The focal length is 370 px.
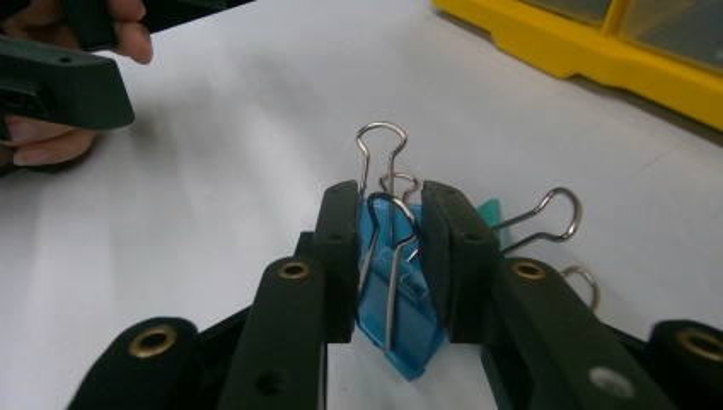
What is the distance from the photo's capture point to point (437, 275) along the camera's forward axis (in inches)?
3.25

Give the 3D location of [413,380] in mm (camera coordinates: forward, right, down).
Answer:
(115, 16, 54)

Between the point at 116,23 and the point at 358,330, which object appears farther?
the point at 116,23

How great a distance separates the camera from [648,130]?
17.3 cm

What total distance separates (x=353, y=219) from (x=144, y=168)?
0.17m

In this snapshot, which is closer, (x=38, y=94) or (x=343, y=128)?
(x=38, y=94)

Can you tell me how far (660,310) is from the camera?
120 millimetres

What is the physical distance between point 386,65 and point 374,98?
0.122 feet

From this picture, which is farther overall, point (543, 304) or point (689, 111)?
point (689, 111)

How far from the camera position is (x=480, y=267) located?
73 millimetres

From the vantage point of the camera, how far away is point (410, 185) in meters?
0.17

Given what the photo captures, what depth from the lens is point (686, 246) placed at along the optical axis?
133mm

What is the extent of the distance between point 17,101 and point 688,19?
0.25 meters

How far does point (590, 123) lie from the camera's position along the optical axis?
181 millimetres

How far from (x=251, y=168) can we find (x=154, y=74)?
15.0cm

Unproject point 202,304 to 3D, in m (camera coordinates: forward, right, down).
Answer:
(0.142, -0.061, 0.039)

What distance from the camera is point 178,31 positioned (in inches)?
12.69

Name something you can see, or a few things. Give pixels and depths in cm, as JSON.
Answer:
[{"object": "blue binder clip", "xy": [396, 294], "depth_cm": 10.0}]
